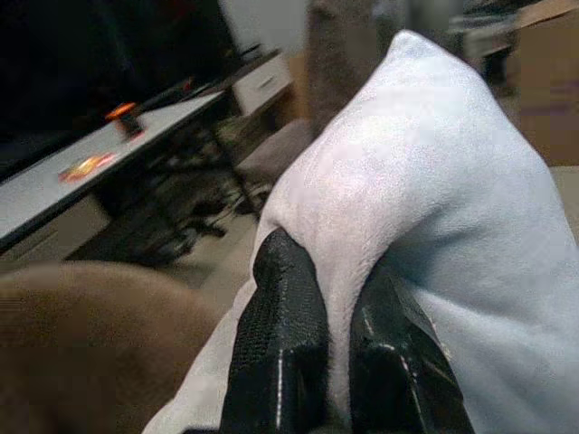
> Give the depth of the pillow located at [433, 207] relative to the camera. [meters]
0.077 m.
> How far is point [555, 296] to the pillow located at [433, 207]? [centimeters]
4.9 cm.
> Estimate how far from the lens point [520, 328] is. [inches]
3.6 in.
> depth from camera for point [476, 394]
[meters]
0.091 m.
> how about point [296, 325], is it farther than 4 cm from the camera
Yep.
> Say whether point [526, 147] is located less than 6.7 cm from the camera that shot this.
Nope.
